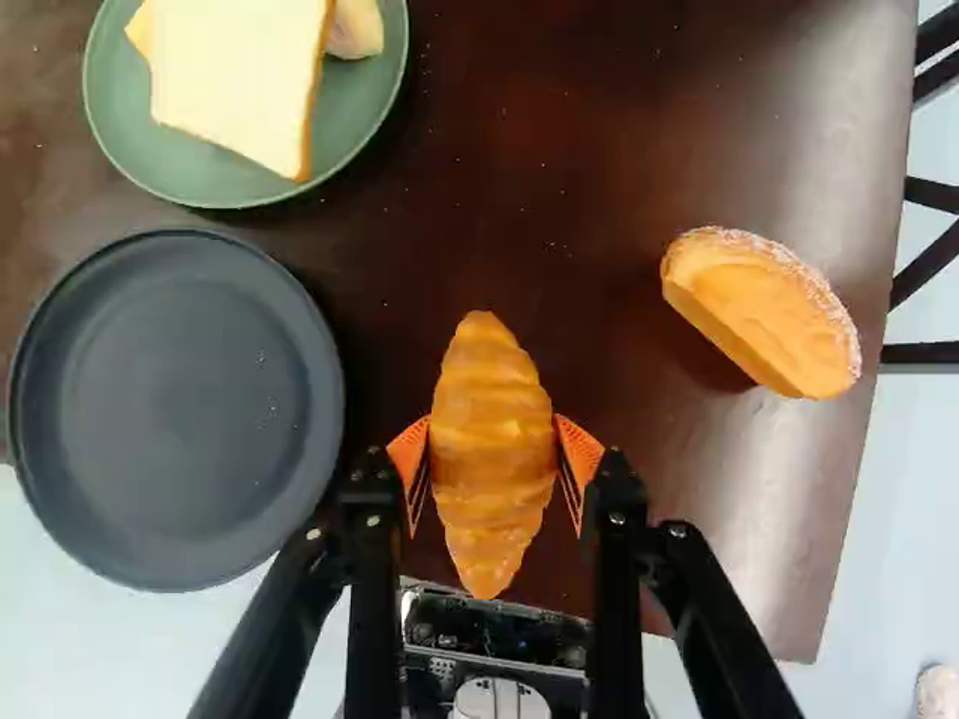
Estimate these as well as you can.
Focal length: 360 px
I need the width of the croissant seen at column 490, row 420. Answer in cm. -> 5.8 cm
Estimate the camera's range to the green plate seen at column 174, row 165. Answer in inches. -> 10.3 in
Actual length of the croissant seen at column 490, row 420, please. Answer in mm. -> 138 mm
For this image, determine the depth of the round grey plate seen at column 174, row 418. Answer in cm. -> 26.4 cm
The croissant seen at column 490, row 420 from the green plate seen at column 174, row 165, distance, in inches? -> 12.4 in
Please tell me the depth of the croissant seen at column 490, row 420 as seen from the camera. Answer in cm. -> 16.1 cm
